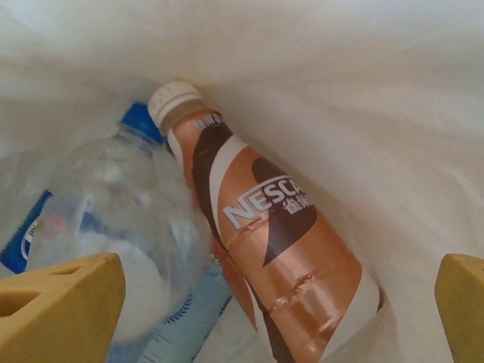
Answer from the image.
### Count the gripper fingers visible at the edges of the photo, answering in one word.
Two

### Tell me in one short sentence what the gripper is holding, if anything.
The gripper isn't holding anything.

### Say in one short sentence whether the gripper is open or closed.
The gripper is open.

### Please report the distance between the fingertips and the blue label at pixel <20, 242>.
6.4 in

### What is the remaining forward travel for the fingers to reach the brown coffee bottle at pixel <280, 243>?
1.6 in

